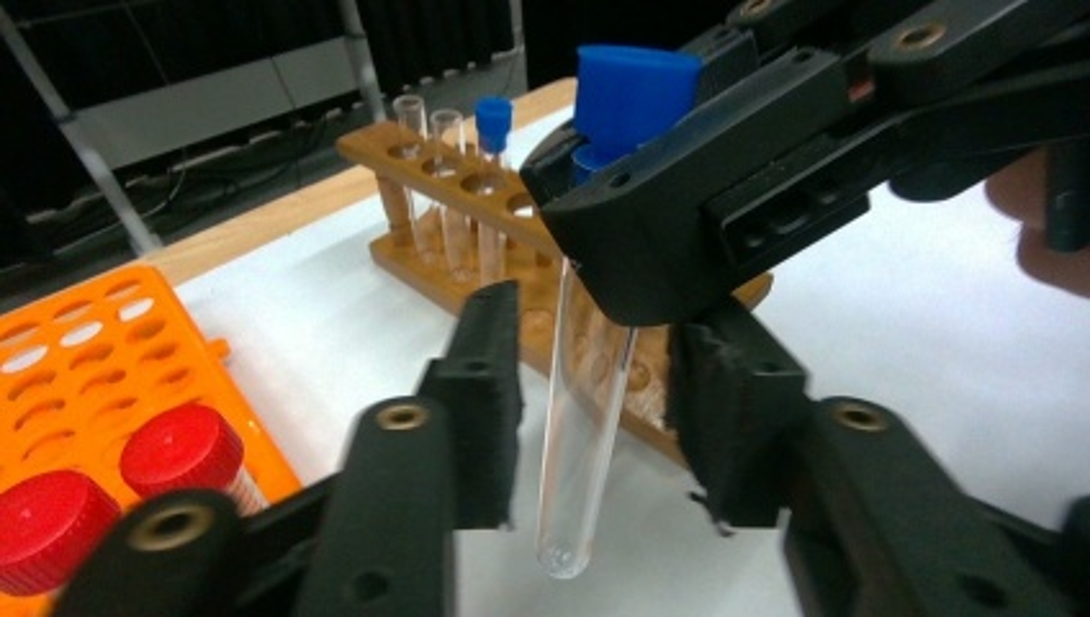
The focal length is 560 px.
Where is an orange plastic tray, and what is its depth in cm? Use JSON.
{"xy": [106, 356], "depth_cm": 25.1}
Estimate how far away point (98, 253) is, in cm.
157.9
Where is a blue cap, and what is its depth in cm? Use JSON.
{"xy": [638, 80], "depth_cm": 7.2}
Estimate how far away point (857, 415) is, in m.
0.069
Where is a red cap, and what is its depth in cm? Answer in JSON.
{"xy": [183, 451], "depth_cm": 11.4}
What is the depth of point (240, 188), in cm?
179.7
